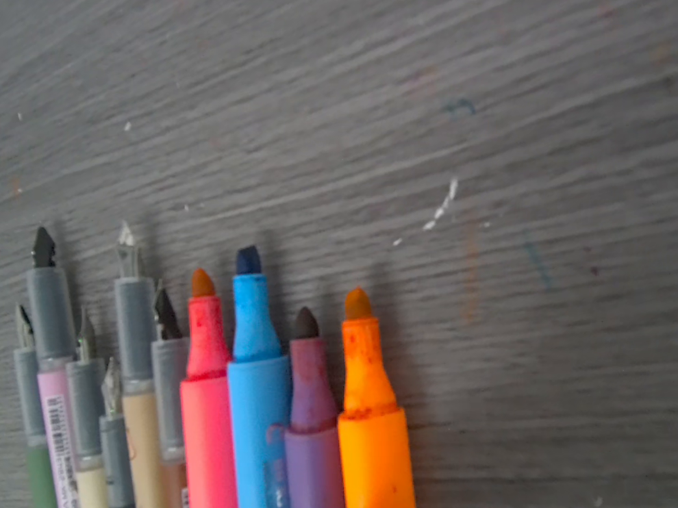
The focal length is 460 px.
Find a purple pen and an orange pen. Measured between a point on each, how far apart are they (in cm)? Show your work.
Purple pen: pixel (312, 433), depth ≈ 10.3 cm
Orange pen: pixel (371, 422), depth ≈ 9.6 cm
Gap across the image ≈ 1.4 cm
Depth gap = 10.3 − 9.6 = 0.7 cm
Straight-line distance = √(gap across the image² + depth gap²) = √(1.4² + 0.7²) = 1.6 cm
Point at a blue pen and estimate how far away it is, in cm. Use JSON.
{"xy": [257, 367], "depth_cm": 10.7}
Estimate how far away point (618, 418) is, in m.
0.09
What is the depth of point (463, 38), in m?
0.10
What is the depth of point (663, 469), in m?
0.09
